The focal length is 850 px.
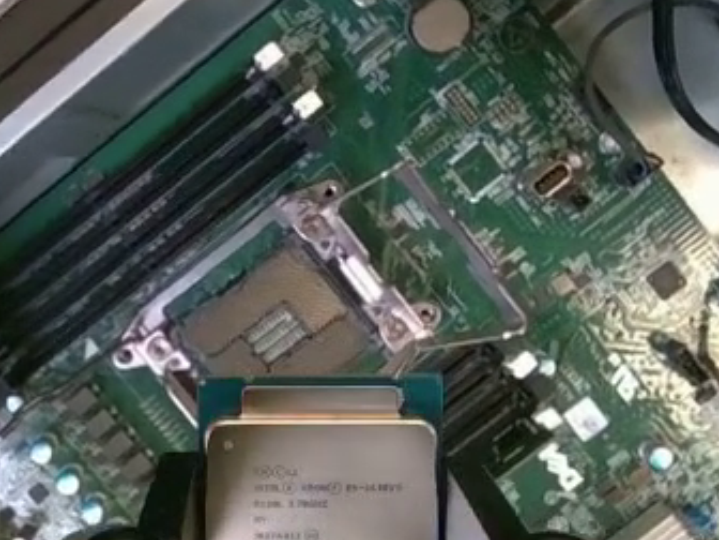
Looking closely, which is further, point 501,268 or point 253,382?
point 501,268

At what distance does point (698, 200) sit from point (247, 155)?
0.557 ft

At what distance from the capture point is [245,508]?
0.472 feet

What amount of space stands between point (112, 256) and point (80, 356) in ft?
0.13

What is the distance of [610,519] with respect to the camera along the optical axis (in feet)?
1.08

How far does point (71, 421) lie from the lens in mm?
305

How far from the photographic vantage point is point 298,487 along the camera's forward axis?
145mm

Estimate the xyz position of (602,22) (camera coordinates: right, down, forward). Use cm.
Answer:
(8.8, -9.1, 31.6)

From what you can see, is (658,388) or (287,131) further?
(658,388)

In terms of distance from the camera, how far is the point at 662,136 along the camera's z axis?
0.32m

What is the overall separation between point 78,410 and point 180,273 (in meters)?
0.06

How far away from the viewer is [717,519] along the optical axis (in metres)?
0.33

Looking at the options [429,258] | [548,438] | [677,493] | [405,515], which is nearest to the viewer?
[405,515]

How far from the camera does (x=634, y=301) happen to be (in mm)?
318

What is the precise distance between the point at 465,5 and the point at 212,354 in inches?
5.94

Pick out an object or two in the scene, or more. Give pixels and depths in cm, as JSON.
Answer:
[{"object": "cpu", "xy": [319, 523], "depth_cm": 14.5}]

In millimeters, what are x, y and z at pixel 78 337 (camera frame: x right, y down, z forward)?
(-103, 25, 299)

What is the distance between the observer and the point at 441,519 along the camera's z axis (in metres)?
0.15
